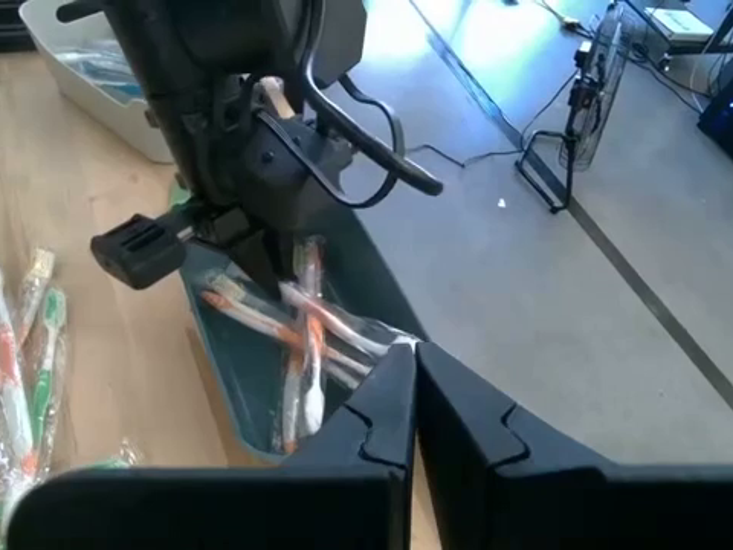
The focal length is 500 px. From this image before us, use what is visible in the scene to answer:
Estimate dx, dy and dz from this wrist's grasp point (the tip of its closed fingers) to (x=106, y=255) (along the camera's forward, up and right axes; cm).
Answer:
(15.7, 2.9, -15.2)

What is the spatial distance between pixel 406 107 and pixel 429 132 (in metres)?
0.16

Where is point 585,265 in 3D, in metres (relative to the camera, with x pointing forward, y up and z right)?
(1.700, 0.034, 0.761)

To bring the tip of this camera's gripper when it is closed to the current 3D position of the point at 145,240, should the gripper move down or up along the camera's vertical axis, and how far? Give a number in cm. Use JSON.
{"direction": "up", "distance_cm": 3.7}

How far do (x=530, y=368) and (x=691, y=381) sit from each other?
0.54 meters

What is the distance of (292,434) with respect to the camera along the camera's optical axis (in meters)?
0.35

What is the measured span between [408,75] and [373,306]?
6.459ft

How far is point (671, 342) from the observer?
5.183ft

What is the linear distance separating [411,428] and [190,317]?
37.0 cm

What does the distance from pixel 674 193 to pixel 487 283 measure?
1.08m

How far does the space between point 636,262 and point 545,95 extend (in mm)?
934

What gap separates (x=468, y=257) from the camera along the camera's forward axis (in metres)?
1.61

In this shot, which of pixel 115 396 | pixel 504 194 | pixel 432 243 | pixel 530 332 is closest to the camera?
pixel 115 396

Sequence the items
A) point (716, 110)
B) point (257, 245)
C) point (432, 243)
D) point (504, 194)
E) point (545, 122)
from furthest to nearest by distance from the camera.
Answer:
point (716, 110) → point (545, 122) → point (504, 194) → point (432, 243) → point (257, 245)

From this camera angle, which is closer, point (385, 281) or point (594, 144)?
point (385, 281)

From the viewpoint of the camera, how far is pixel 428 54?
2.27m

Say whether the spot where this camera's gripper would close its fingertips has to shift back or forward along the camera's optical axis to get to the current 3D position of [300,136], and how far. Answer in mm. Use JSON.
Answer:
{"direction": "forward", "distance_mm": 163}

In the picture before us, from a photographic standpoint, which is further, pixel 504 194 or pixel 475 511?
pixel 504 194

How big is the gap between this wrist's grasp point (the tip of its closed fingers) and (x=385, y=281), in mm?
269

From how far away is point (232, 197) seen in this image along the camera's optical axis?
0.29 m

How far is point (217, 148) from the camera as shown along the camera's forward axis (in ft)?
0.90

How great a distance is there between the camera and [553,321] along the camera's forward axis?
1.54m

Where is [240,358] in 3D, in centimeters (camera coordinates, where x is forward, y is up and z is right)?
(39.0, -6.6, -9.9)

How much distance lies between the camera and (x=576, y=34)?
8.709ft

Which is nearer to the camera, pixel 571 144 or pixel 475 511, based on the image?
pixel 475 511

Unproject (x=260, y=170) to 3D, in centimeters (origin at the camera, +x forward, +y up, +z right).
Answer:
(27.1, 5.7, -5.8)

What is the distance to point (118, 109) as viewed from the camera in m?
0.46
